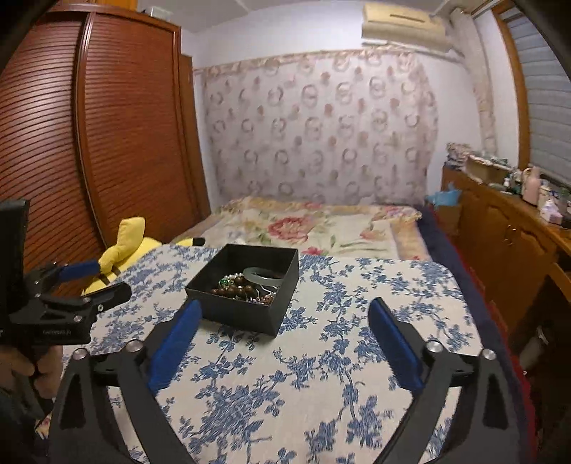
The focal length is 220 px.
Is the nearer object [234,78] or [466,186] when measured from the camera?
[466,186]

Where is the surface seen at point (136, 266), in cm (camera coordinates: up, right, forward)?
(-6.1, -35.5, 43.9)

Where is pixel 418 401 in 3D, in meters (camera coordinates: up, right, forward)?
(-0.046, 0.039, 0.042)

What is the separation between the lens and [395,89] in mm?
1455

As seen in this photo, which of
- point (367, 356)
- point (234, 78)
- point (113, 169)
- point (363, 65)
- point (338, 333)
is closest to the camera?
point (367, 356)

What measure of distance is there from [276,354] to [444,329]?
227mm

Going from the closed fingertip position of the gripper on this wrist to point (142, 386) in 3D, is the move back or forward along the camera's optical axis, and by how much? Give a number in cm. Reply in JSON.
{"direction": "back", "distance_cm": 8.2}

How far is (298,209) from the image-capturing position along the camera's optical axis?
142.3cm

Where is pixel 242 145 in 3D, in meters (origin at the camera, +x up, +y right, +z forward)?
(0.967, -0.420, 2.060)

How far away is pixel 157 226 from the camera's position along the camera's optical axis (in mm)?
1064

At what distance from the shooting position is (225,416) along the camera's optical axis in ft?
0.541

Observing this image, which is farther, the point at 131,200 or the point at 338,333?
the point at 131,200

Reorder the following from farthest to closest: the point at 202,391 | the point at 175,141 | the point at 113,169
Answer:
the point at 175,141 → the point at 113,169 → the point at 202,391

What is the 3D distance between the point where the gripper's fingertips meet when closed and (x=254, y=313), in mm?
133

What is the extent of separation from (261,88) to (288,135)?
1.841 ft

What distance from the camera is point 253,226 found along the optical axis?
49.09 inches

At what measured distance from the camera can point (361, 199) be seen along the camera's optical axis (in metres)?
2.052

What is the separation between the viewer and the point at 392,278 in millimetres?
334

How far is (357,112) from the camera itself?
167.6 cm

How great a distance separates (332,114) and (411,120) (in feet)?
2.457

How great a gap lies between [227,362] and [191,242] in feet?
2.125

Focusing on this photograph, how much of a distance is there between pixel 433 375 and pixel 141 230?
835 millimetres

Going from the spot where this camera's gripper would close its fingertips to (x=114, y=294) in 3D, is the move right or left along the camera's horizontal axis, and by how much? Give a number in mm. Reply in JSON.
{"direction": "left", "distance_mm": 141}

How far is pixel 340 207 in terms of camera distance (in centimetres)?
139.6

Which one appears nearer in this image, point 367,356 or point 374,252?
point 367,356

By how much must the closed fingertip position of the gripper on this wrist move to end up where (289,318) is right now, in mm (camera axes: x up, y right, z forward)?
(-70, 6, 159)

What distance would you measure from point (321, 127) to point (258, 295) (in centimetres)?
192.6
